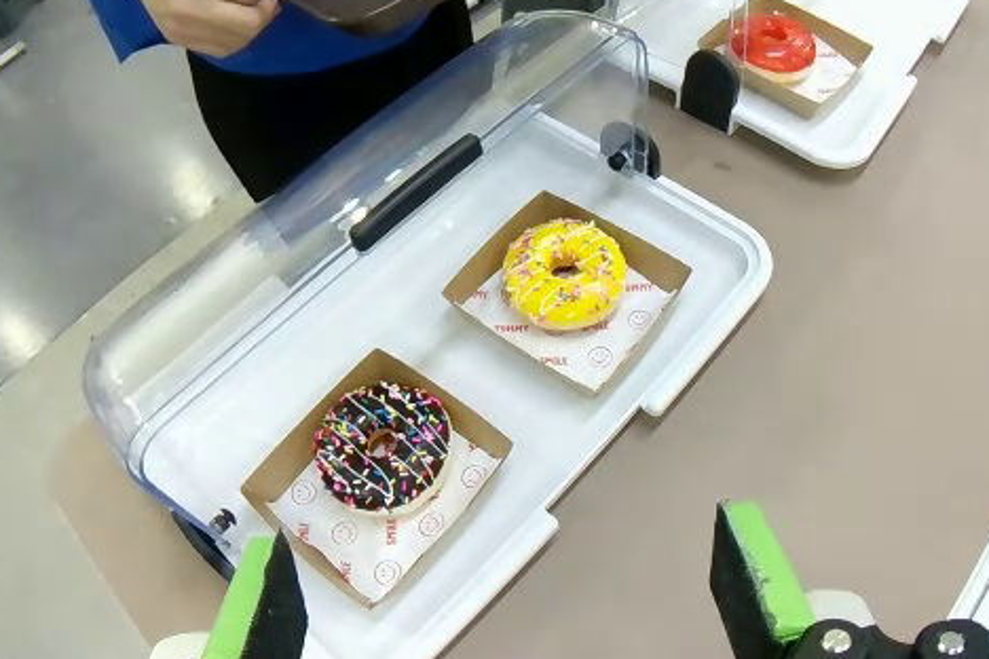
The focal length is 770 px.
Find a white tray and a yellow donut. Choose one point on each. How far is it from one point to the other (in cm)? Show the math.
White tray: pixel (438, 596), depth ≈ 46.6 cm
Yellow donut: pixel (565, 269), depth ≈ 58.9 cm
Offset across the image ≈ 23.4 cm
Depth offset = 58.9 − 46.6 = 12.3 cm
Distance = √(offset across the image² + depth offset²) = √(23.4² + 12.3²) = 26.4 cm
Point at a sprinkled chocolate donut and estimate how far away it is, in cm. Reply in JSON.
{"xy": [381, 444], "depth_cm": 50.8}
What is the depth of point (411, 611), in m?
0.463
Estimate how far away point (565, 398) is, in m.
0.536
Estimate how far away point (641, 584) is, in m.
0.466
